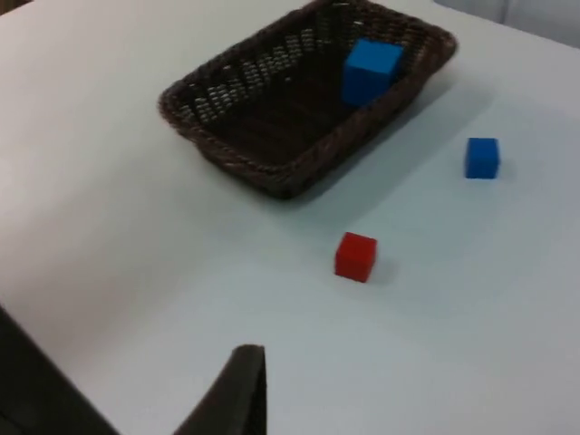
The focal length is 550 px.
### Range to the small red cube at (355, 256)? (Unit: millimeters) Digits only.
453

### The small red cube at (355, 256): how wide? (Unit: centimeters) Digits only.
3.3

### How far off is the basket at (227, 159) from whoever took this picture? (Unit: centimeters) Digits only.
50.0

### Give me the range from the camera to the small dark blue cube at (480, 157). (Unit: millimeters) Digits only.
528

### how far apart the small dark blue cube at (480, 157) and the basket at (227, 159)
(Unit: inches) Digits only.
9.4

